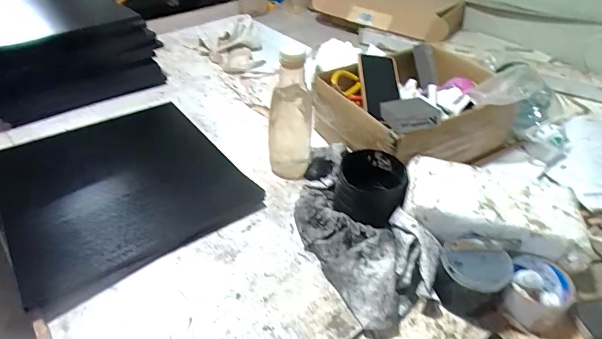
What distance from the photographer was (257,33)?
1467 mm

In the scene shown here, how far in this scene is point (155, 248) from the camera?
0.58m

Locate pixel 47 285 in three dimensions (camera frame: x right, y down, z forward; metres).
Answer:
(-0.334, 0.152, 0.519)

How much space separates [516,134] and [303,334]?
0.62m

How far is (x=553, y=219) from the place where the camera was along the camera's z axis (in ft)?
1.75

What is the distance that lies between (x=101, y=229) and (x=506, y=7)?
130.2 centimetres

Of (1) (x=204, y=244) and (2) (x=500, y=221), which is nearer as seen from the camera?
(2) (x=500, y=221)

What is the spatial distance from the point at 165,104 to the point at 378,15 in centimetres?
72.6

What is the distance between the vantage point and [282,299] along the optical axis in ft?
1.74

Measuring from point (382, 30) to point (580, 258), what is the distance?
3.165ft

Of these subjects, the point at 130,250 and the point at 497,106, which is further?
the point at 497,106

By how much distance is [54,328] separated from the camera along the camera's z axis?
0.48 metres

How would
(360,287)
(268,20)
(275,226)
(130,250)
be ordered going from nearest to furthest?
(360,287) < (130,250) < (275,226) < (268,20)

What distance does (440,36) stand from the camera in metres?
1.11

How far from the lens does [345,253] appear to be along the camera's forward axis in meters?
0.53

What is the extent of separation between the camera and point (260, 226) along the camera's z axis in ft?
2.10

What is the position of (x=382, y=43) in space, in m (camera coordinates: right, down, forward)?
(0.240, -0.374, 1.170)

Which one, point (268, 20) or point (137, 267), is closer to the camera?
point (137, 267)

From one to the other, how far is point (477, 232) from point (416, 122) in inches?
7.19

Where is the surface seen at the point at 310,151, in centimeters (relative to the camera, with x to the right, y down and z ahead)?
(1.9, -3.5, 77.5)

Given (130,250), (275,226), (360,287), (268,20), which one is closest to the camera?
(360,287)

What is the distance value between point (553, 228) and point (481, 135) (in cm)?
24.8

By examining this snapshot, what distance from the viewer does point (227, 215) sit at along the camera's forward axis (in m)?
0.64
